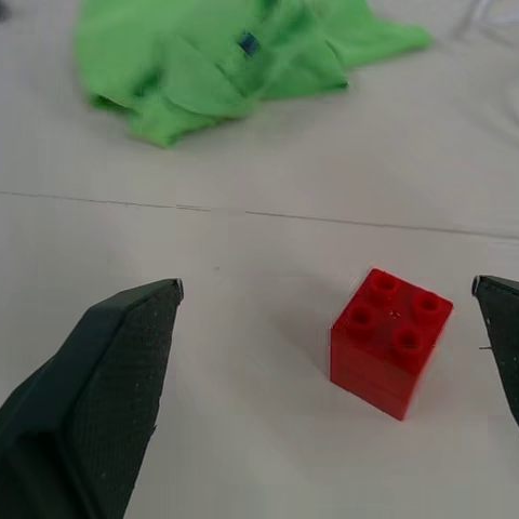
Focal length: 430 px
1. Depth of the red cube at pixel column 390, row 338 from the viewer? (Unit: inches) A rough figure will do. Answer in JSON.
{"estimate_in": 5}
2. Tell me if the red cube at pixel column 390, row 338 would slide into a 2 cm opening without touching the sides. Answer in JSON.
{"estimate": false}
